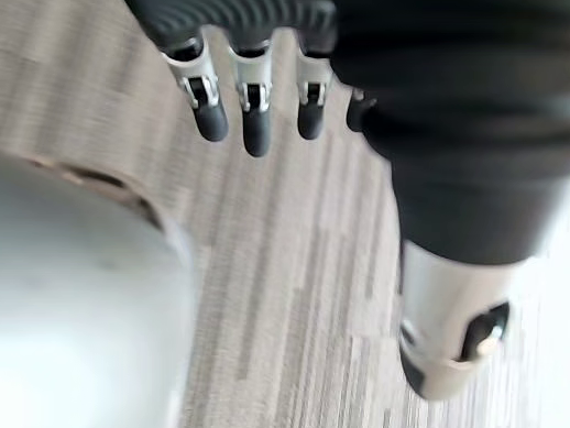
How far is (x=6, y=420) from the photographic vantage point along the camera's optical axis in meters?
0.077

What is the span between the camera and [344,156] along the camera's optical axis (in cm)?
83.7

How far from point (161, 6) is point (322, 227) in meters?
0.732

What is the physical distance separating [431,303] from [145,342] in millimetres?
90

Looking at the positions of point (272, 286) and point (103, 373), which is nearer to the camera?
point (103, 373)

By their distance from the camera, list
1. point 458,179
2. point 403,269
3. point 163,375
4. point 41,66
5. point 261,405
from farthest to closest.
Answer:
point 261,405 > point 41,66 > point 163,375 > point 403,269 > point 458,179

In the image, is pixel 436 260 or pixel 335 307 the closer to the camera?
pixel 436 260

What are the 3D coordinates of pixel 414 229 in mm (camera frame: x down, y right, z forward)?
(3, 29, 74)

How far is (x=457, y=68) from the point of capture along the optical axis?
51 mm

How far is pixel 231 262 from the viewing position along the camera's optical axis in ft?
2.185

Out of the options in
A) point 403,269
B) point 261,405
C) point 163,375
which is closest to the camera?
point 403,269

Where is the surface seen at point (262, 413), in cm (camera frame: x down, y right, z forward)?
(41.1, -4.6, 70.4)

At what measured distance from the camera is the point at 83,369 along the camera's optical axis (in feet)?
0.302

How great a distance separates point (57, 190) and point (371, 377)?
928 mm

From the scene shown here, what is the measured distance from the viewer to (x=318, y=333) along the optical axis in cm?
79.0

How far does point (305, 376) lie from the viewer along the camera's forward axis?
76.8 cm

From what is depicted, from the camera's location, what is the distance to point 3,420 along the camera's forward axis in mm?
76

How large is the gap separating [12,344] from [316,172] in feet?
2.414

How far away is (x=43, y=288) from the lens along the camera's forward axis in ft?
0.281

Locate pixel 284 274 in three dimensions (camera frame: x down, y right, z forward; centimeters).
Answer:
(13.3, -0.1, 74.0)

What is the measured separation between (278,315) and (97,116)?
20.12 inches

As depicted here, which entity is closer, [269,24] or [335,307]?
[269,24]

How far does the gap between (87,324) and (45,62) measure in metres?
0.569
